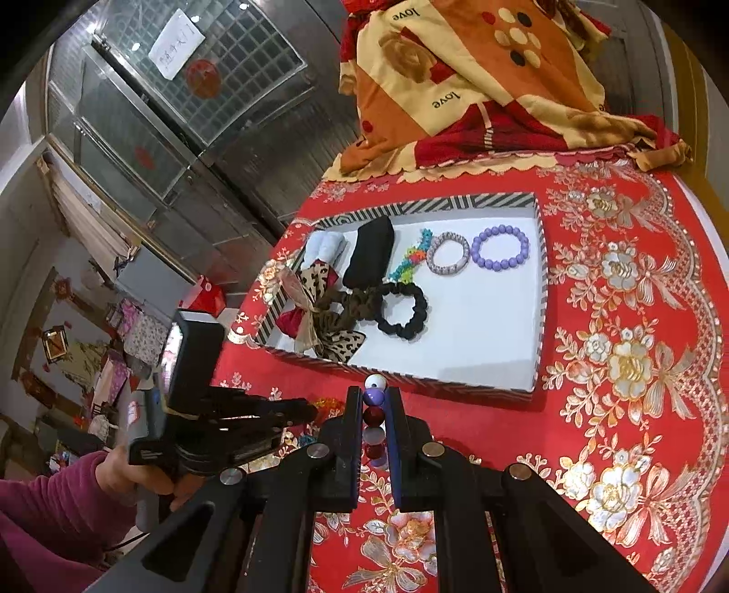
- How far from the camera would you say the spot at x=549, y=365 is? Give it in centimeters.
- Estimated at 20.3 centimeters.
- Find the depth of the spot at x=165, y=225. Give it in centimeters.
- Its depth is about 165.0 centimeters.
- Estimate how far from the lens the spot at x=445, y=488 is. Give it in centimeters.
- Maybe 6.2 centimeters.
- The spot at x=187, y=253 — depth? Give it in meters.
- Roughly 1.991 meters from the viewpoint.
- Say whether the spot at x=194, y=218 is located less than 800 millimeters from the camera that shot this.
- No.
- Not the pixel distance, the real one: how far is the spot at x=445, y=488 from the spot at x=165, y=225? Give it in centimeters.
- Straight line: 237.5 centimeters.
